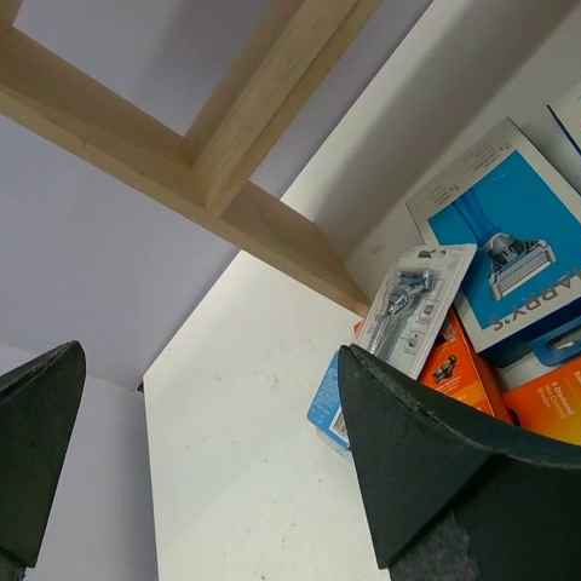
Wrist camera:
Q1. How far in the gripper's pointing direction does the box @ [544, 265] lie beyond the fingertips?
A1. 148 mm.

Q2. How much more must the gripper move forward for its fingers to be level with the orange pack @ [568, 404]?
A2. 55 mm.

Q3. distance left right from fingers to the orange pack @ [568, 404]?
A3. Right by 215 mm.

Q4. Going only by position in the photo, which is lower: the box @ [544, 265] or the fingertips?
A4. The fingertips.

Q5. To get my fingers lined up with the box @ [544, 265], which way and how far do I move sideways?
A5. Right by 224 mm.

